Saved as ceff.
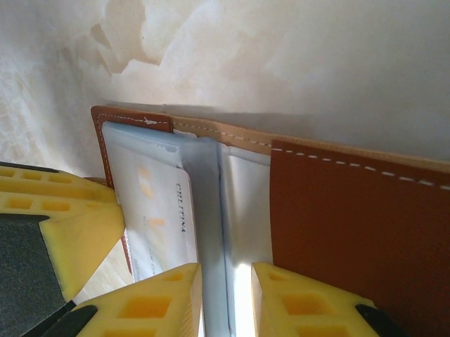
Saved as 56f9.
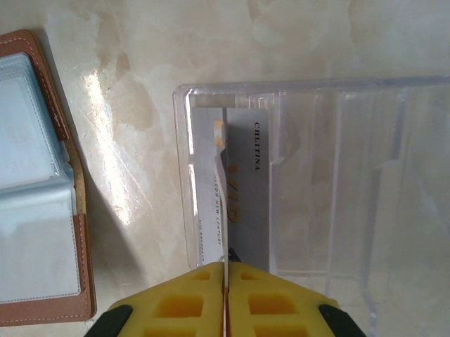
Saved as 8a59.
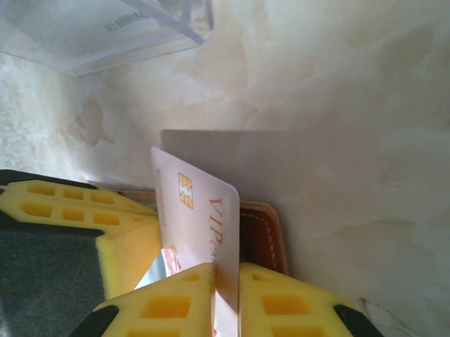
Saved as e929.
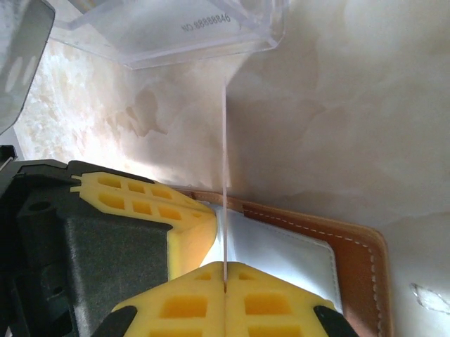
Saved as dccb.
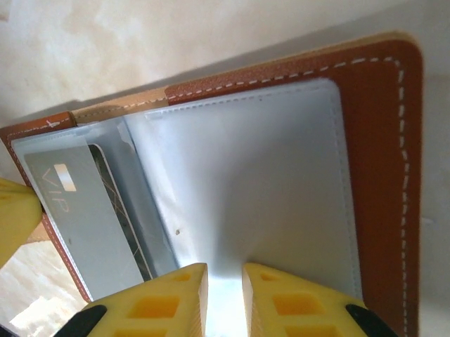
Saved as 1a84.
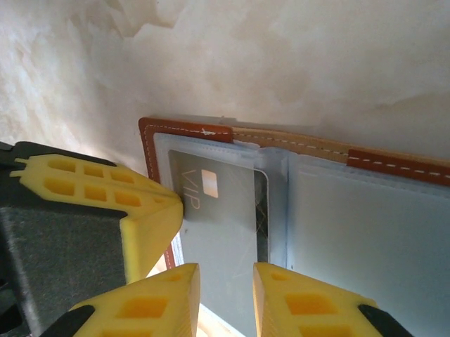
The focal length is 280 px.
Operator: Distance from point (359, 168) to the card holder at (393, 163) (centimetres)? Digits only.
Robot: 0.9
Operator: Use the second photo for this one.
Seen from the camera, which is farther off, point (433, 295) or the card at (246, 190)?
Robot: point (433, 295)
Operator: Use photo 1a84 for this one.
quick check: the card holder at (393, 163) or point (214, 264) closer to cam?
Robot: card holder at (393, 163)
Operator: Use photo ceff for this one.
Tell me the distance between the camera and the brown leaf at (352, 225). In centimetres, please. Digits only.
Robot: 6.3
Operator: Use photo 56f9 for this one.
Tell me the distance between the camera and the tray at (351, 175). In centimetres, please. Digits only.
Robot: 14.1
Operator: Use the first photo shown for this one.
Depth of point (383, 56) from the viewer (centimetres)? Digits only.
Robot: 5.4
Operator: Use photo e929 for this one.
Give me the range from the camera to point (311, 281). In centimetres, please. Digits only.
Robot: 10.8
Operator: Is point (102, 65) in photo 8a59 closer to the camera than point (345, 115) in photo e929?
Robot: No
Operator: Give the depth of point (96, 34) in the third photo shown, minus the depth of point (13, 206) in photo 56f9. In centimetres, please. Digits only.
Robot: -5.7
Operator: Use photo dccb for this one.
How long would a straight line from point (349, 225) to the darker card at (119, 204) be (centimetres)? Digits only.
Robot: 7.4
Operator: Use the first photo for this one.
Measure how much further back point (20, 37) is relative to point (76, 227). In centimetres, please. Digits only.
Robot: 6.8
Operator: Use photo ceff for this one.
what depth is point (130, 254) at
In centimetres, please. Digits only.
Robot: 14.1
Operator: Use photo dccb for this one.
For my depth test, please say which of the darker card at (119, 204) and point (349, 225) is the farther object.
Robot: darker card at (119, 204)
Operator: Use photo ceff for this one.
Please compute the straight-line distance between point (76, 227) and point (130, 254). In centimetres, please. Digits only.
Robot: 4.3
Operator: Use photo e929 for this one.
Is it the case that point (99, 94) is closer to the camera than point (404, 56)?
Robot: No
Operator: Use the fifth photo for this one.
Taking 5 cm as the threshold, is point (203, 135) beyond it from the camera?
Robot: Yes
